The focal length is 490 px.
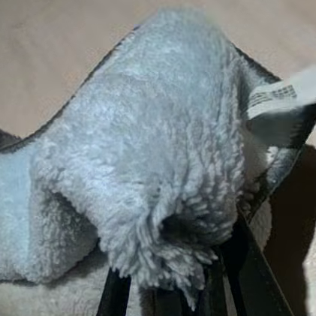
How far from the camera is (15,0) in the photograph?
0.320 m

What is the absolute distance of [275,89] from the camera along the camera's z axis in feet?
0.420

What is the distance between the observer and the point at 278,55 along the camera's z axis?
0.239 m

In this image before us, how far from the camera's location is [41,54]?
29.1 centimetres

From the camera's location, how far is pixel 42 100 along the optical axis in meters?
0.275

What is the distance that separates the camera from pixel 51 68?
28.4 cm

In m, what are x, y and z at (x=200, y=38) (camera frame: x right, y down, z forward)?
(0.011, -0.029, 0.126)

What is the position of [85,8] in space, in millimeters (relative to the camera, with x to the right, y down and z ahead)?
(-43, -87, 296)

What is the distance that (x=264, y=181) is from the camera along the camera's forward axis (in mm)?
129

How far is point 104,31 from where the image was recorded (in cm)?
28.3

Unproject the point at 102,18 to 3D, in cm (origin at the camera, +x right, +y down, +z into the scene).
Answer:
(-3.2, -7.9, 28.7)

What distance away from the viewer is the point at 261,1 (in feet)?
0.840
